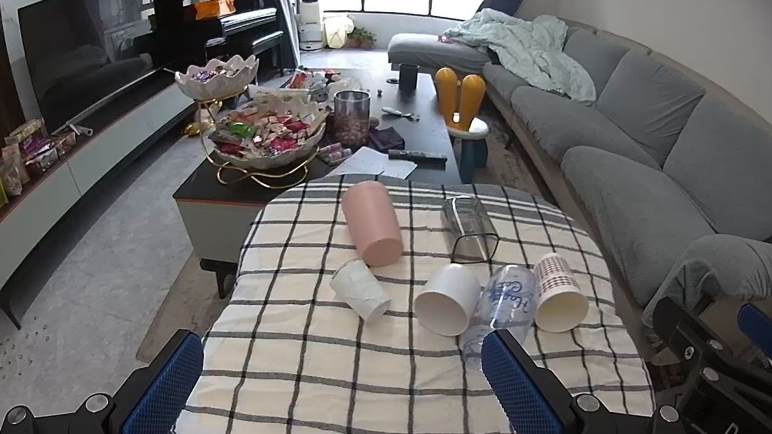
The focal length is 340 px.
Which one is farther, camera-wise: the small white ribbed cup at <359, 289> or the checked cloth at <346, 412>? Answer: small white ribbed cup
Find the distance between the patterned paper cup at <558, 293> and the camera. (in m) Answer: 0.330
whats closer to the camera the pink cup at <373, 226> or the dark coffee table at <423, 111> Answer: pink cup
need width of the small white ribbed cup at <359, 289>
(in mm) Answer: 45
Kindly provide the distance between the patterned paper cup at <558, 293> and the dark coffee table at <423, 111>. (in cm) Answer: 97.0
